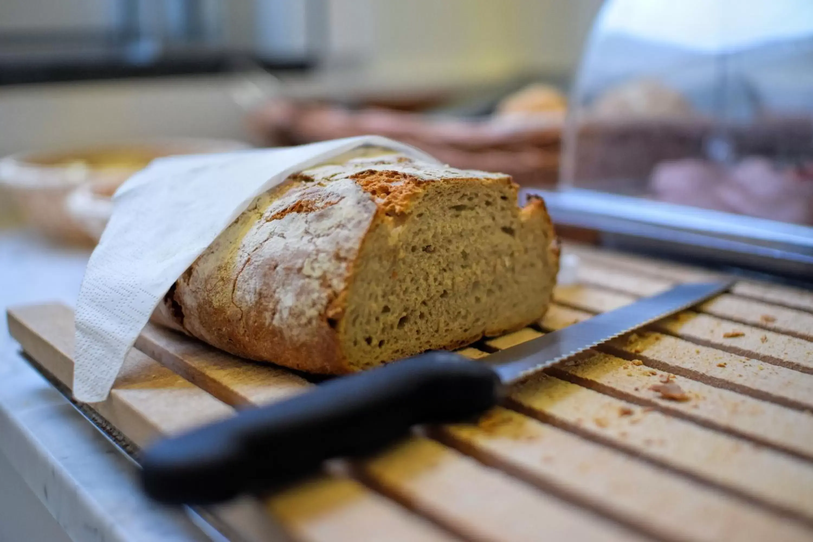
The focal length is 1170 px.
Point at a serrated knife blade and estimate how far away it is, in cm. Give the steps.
Location: (596, 330)
Edges: (493, 369), (728, 281)
Apparent size = sqrt((728 - 493)^2 + (369 - 281)^2) = 251 px
Physical size: about 13.2 cm
Depth = focal length * physical size / apparent size = 1170 * 13.2 / 251 = 61.5 cm
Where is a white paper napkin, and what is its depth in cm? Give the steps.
Location: (173, 241)
Edges: (73, 372), (376, 136)
Apparent size = sqrt((376 - 73)^2 + (372 - 136)^2) = 384 px
Physical size: about 20.9 cm
Depth = focal length * physical size / apparent size = 1170 * 20.9 / 384 = 63.7 cm
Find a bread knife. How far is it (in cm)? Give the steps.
Location: (372, 408)
Edges: (145, 485), (726, 286)
Apparent size = sqrt((726 - 145)^2 + (485 - 286)^2) = 614 px
Physical size: about 26.0 cm
Depth = focal length * physical size / apparent size = 1170 * 26.0 / 614 = 49.5 cm
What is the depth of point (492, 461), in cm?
51.6
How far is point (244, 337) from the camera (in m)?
0.598
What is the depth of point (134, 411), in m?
0.551
